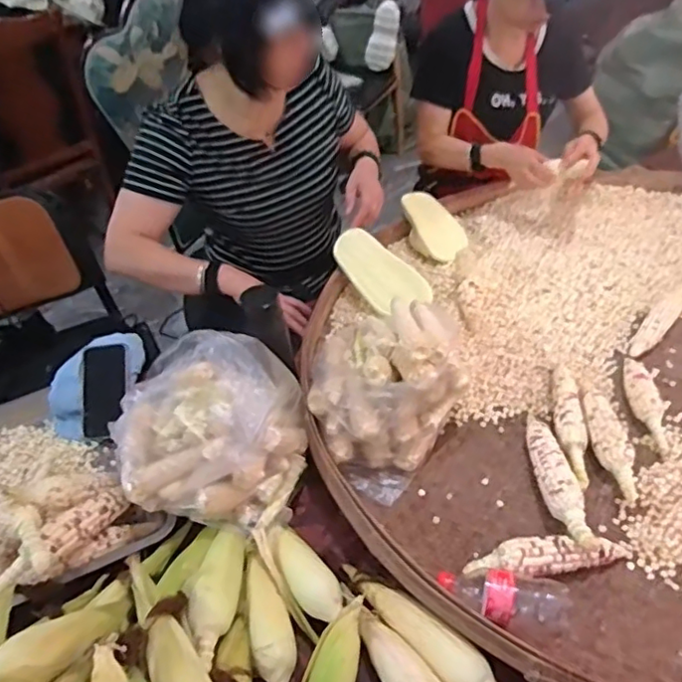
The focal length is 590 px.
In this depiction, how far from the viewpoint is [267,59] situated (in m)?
1.053

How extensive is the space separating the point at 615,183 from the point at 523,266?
1.549 ft

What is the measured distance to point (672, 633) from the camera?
706 mm

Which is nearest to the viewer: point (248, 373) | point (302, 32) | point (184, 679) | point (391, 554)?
point (184, 679)

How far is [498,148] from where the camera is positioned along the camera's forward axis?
130.1 cm

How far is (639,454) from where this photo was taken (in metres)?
0.910

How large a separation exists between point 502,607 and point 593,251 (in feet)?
2.790

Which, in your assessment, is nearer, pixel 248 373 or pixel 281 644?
pixel 281 644

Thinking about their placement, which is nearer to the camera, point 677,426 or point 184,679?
point 184,679

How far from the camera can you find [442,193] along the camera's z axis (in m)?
1.515

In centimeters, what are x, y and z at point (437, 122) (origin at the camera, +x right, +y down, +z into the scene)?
(22.5, -50.1, 138.3)

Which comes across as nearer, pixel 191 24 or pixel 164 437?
pixel 164 437

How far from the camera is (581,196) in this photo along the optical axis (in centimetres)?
143.6

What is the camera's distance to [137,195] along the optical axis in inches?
43.54

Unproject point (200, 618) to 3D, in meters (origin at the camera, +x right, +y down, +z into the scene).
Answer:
(-0.171, 0.339, 0.716)

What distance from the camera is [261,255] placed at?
1.326 m

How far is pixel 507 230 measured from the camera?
1.340m

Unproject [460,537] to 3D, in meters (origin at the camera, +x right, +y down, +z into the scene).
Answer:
(0.172, 0.282, 0.830)

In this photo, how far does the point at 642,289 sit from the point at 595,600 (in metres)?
0.674

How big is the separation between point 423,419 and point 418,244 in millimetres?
525

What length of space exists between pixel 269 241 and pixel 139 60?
609 mm

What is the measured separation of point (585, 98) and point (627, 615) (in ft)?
3.766

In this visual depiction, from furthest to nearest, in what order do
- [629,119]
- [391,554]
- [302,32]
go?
1. [629,119]
2. [302,32]
3. [391,554]
